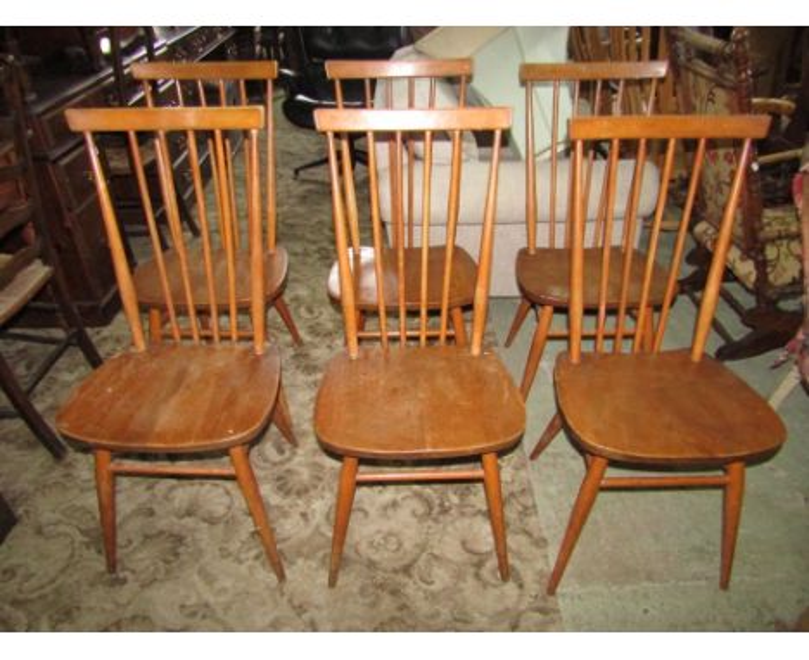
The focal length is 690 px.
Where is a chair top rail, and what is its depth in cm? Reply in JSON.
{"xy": [165, 118], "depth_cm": 137.9}
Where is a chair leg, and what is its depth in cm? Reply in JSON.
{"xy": [578, 519], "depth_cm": 141.1}
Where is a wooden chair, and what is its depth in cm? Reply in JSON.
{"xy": [659, 379], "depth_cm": 144.9}
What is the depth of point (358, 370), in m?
1.484
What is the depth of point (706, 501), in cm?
169.5
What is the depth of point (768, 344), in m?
2.114
